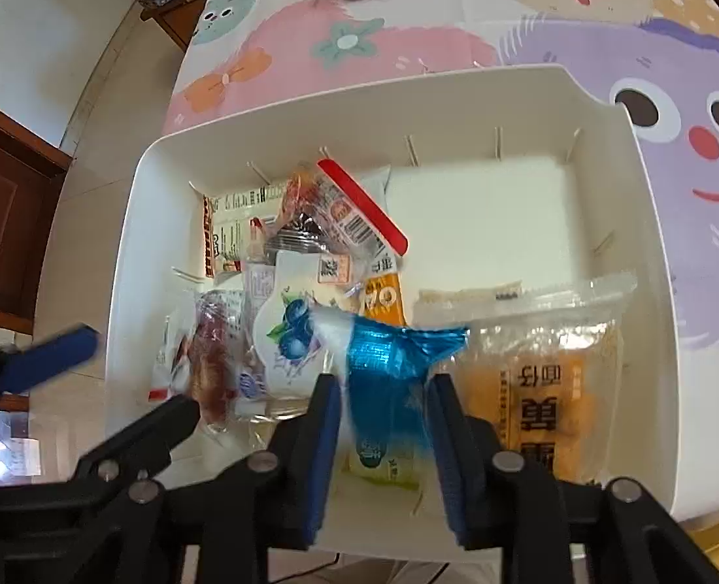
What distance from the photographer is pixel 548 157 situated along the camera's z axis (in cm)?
24.5

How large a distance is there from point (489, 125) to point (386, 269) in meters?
0.114

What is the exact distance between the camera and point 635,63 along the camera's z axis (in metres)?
0.244

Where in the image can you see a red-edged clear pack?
(349,211)

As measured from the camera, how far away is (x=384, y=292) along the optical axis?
0.243 m

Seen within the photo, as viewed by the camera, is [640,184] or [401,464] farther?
[401,464]

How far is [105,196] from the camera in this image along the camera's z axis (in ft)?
4.603

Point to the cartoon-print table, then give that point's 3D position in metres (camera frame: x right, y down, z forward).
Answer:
(510, 10), at (0.140, -0.268, 0.290)

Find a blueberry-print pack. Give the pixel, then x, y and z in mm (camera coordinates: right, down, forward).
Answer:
(291, 327), at (-35, 18, 200)

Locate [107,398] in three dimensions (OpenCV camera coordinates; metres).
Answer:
(-0.163, 0.069, 0.214)

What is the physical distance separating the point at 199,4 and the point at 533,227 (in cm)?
119.7

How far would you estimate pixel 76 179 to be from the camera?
5.034 ft

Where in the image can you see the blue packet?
(389, 389)

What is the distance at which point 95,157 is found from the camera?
1520mm

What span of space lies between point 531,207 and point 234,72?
1.087 feet

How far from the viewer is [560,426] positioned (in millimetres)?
153

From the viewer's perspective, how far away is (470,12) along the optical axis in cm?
30.1

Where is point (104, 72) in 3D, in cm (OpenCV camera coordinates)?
(-150.7, -125.2, 170.9)

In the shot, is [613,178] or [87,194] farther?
[87,194]

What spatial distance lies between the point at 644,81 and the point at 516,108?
0.529 feet

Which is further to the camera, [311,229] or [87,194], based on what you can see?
[87,194]
